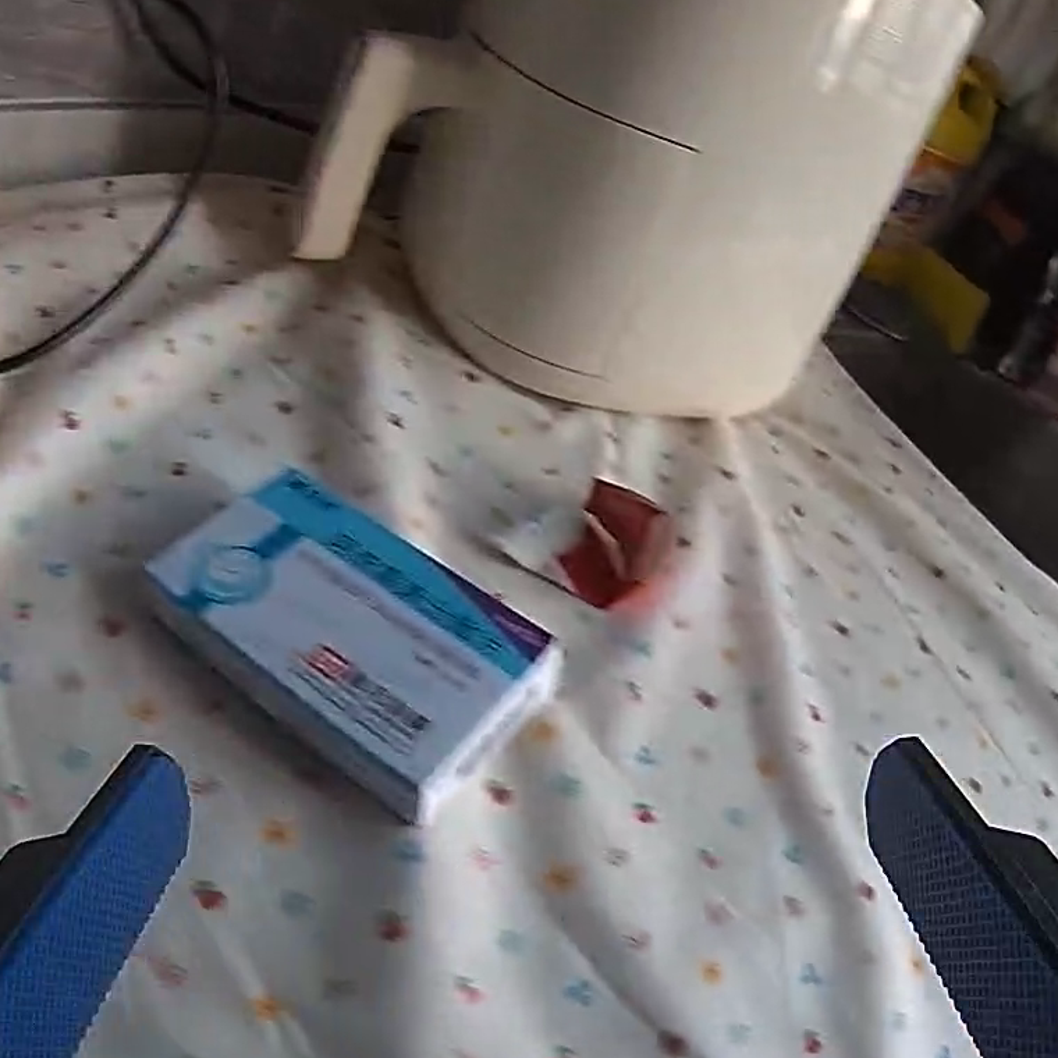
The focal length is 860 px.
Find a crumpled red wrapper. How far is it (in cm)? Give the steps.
Pixel: (618, 561)
Opposite edges: (550, 512), (661, 576)
Size in the image = sqrt((661 - 550)^2 + (576 - 512)^2) = 128 px
True size: about 4.6 cm
Depth = focal length * true size / size in the image = 860 * 4.6 / 128 = 30.9 cm
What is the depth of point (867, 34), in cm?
27.8
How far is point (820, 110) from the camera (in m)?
0.30
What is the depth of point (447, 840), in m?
0.21
